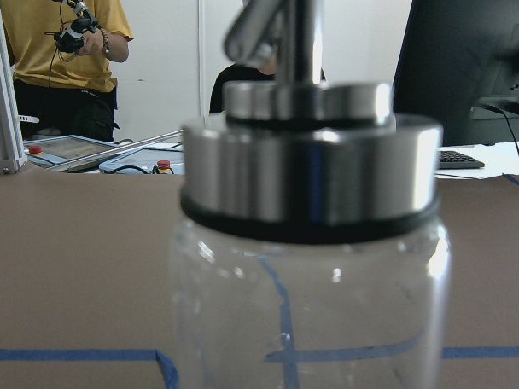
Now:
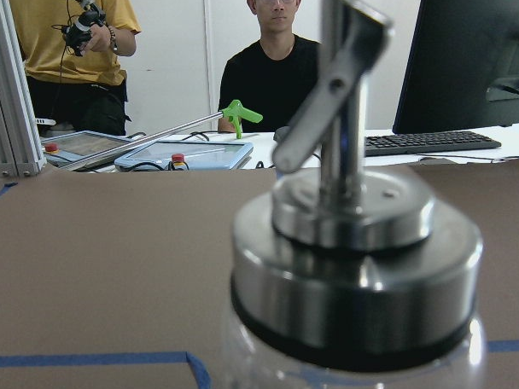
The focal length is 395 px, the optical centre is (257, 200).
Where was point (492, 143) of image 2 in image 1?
[475, 163]
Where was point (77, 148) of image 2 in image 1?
[62, 152]
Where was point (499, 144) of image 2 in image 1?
[483, 164]
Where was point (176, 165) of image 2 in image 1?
[161, 171]
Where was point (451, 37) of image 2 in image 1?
[436, 55]
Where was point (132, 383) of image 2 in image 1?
[97, 380]
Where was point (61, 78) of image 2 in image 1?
[50, 82]
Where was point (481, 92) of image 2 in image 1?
[465, 110]
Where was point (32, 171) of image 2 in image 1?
[12, 169]
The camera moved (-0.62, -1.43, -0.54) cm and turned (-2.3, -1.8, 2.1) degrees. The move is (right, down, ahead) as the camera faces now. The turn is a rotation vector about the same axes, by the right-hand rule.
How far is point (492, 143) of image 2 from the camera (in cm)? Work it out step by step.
Match in image 1: (475, 163)
Lens distortion: small
Corrected for the turn = (475, 163) rotated by (2.3, 1.8, -2.1) degrees = (491, 138)
Disparity in y = 138 - 143 = -5 px, too small to triangulate
Depth by eye ~ 106.6 cm
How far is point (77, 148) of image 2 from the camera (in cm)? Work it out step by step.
Match in image 1: (62, 152)
Lens distortion: small
Corrected for the turn = (62, 152) rotated by (2.3, 1.8, -2.1) degrees = (74, 144)
Disparity in y = 144 - 148 = -4 px, too small to triangulate
Depth by eye ~ 105.3 cm
